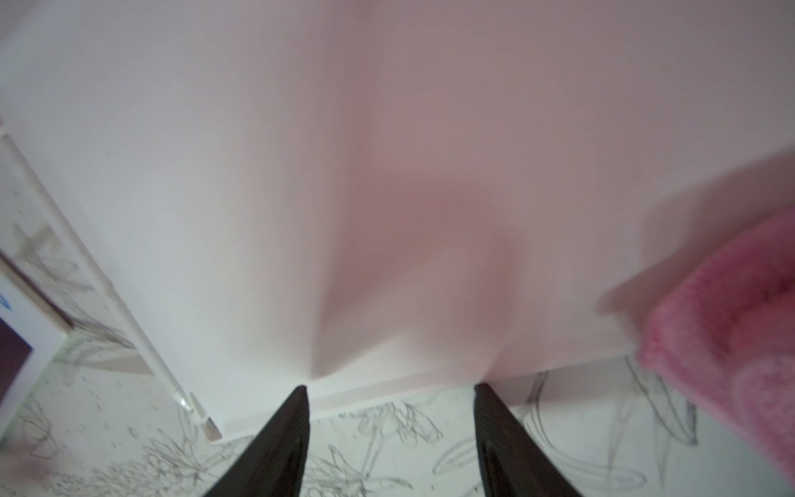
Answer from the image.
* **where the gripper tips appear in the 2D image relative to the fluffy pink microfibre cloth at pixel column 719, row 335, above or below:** Below
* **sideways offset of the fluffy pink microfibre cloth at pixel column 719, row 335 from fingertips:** Right by 8.3 cm
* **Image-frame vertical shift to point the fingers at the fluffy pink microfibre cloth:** Up
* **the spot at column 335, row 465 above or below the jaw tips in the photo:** Below
